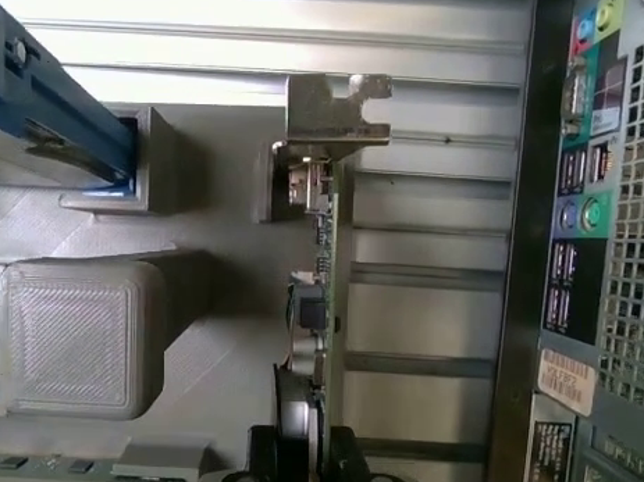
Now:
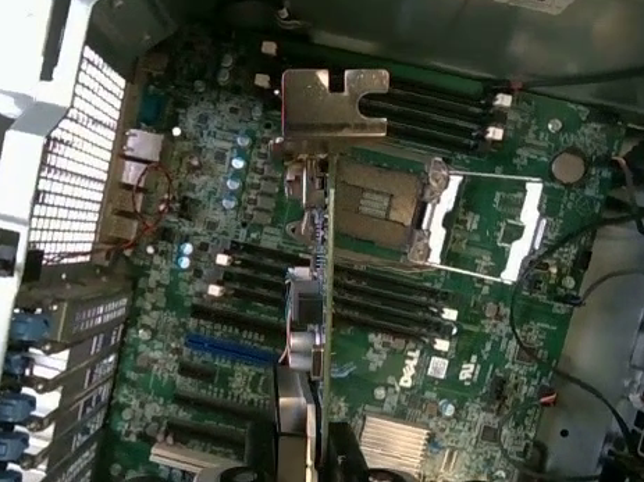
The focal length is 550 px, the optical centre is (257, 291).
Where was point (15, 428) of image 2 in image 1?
out of view
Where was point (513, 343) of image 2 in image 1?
out of view
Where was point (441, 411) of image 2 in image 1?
out of view
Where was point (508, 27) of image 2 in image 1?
out of view
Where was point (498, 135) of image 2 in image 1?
out of view
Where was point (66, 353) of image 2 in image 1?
out of view
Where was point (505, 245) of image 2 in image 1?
out of view
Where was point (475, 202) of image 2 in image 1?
out of view
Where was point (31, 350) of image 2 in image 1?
out of view
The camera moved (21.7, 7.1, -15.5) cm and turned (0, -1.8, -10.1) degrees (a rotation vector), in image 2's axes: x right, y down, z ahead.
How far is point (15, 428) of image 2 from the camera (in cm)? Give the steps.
Match in image 1: out of view, so can't triangulate
Estimated depth ≈ 27.0 cm
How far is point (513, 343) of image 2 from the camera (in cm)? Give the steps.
Match in image 1: out of view, so can't triangulate
Estimated depth ≈ 35.4 cm
